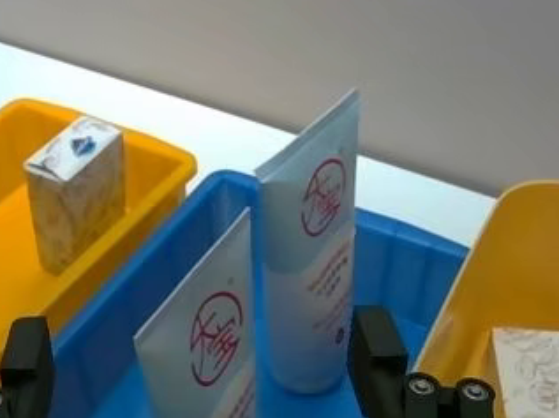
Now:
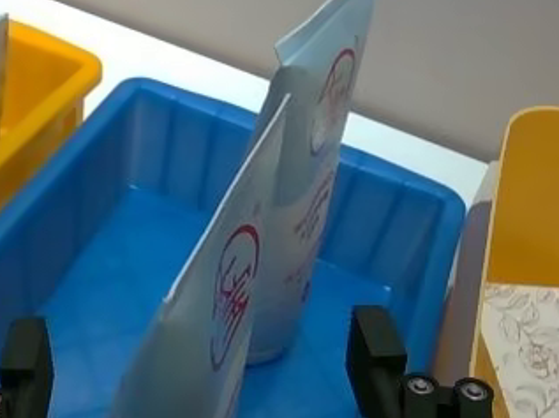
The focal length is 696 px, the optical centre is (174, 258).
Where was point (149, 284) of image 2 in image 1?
hidden
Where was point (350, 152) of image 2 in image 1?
[385, 222]
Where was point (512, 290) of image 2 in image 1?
[535, 334]
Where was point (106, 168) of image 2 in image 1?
[198, 240]
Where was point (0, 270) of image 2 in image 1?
[109, 319]
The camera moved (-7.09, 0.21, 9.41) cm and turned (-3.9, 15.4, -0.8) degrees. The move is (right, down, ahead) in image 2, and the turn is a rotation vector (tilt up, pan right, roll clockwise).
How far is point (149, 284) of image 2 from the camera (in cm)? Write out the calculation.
Same point in image 1: hidden, so can't triangulate
Estimated depth ≈ 35.1 cm
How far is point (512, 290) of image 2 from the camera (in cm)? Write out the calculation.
Same point in image 1: (535, 334)
Lens distortion: small
Without the rotation = (535, 334) rotated by (3.9, -15.4, 0.8) degrees = (320, 285)
Shift in x = 320 - 512 = -192 px
Pixels from centre = 320 - 174 = 146 px
Depth = (focal length · move right - pixels from centre · move ahead) / shift = (696 · (-7.09) - 146 · 9.41) / (-192) = (-4934.64 - 1373.86) / (-192) = -6308.5 / (-192) = 32.9 cm
